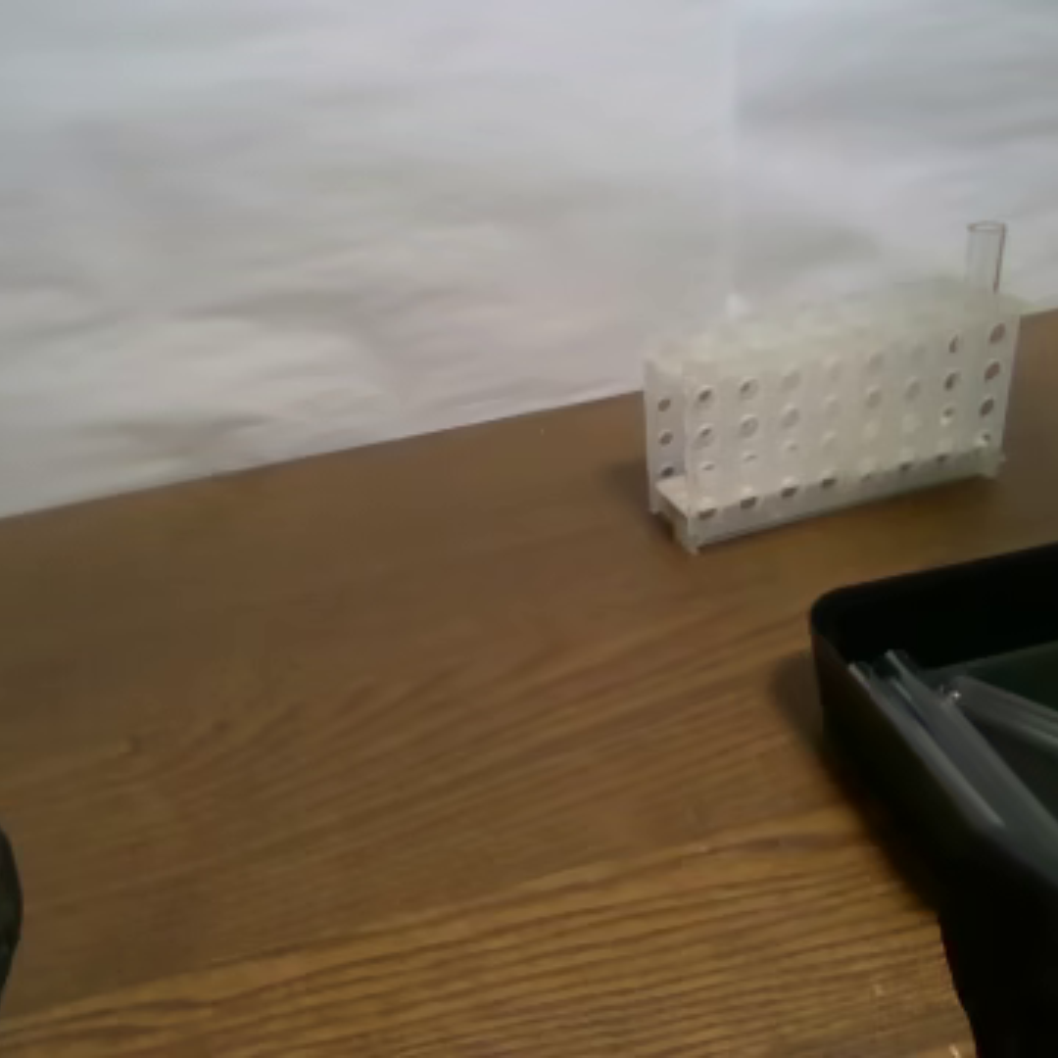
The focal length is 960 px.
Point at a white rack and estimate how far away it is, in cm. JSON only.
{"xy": [836, 418], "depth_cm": 46.8}
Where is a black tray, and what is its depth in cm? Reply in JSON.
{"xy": [1027, 577], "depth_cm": 36.3}
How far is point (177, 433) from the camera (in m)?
0.618
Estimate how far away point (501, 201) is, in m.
0.584
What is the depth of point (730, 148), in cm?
59.3
